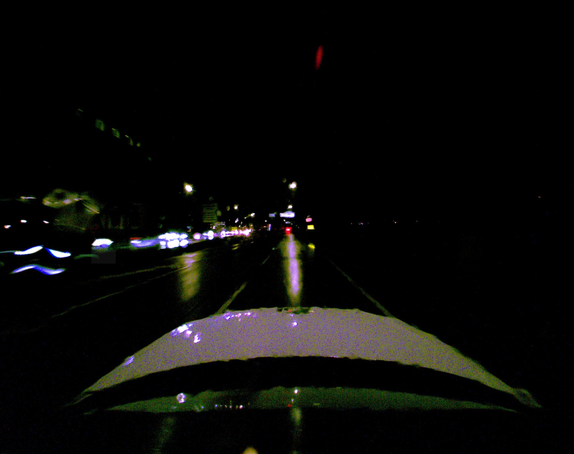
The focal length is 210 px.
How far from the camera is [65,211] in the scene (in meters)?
43.5

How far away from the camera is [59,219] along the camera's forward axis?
43206 millimetres

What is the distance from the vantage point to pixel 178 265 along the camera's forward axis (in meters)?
9.05

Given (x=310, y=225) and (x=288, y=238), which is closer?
(x=310, y=225)

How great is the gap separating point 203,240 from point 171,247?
22.0 ft

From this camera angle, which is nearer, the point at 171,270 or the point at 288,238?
the point at 171,270

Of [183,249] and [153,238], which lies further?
[153,238]

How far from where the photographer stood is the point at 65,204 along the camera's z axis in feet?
142

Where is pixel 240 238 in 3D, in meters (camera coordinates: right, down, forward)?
(-7.87, 1.94, 33.56)

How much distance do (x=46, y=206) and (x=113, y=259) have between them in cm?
1889

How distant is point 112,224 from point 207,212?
34.8m

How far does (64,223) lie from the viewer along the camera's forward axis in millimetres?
43395

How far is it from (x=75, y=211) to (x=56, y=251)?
148ft

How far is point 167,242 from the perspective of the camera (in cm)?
3455

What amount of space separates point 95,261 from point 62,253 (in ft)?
16.2

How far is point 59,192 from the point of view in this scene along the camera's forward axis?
64.1 ft

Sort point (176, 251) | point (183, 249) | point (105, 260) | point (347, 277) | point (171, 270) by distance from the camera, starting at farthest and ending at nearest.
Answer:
point (183, 249)
point (176, 251)
point (105, 260)
point (171, 270)
point (347, 277)

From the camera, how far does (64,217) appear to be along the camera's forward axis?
142ft

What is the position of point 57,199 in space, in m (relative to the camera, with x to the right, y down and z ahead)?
(-21.28, -2.38, 19.53)

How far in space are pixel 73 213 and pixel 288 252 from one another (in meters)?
54.1

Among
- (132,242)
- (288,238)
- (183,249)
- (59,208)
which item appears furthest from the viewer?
(288,238)

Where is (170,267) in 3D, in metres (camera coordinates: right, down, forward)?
(-4.82, 1.66, 8.60)

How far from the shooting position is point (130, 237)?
2114 centimetres
